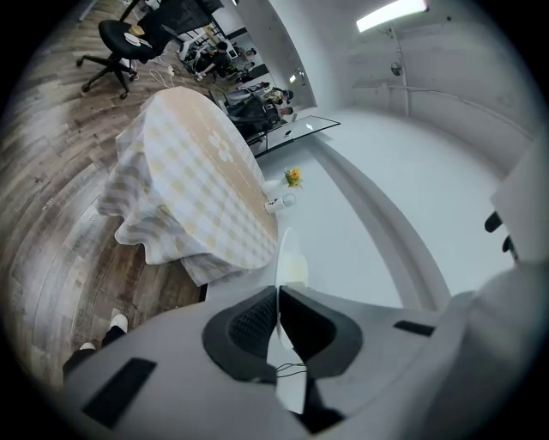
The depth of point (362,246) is 658 mm.
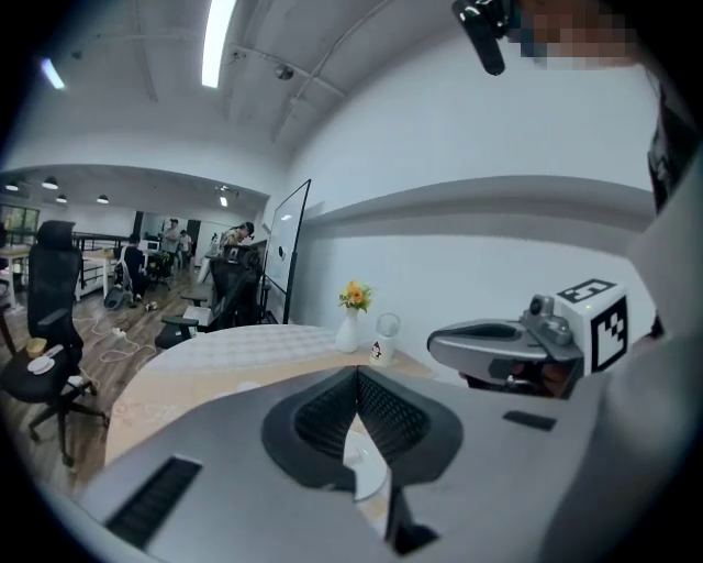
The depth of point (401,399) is 65 mm.
